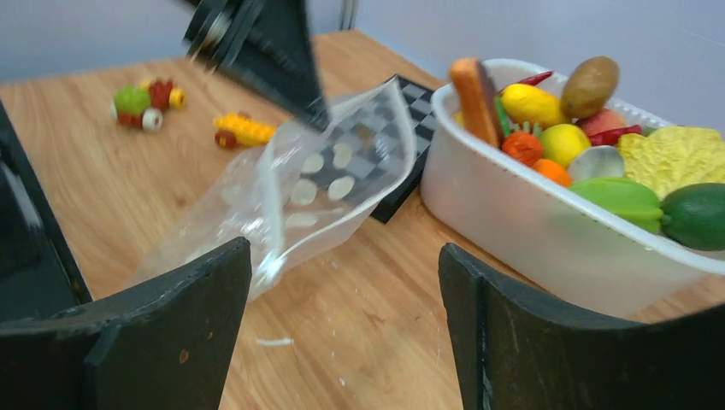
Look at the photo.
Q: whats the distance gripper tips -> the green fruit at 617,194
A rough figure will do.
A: ~32 centimeters
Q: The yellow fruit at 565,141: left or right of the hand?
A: right
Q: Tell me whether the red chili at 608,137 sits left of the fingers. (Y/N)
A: N
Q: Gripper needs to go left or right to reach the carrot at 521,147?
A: right
